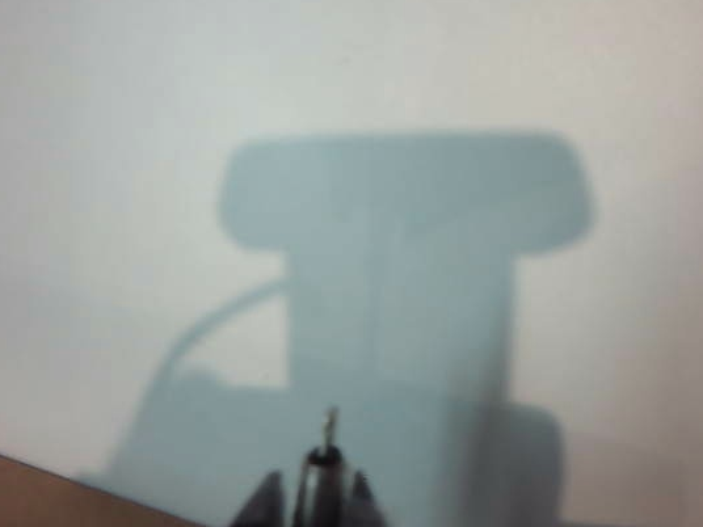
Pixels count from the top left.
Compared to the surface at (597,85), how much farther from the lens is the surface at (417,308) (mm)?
23 millimetres
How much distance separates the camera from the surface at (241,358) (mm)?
161 millimetres
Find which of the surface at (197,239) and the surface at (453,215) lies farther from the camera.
the surface at (197,239)
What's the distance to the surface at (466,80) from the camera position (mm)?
127 millimetres
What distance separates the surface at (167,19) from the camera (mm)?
144 millimetres
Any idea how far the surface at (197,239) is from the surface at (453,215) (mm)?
67 millimetres
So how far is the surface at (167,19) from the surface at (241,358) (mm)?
87 millimetres
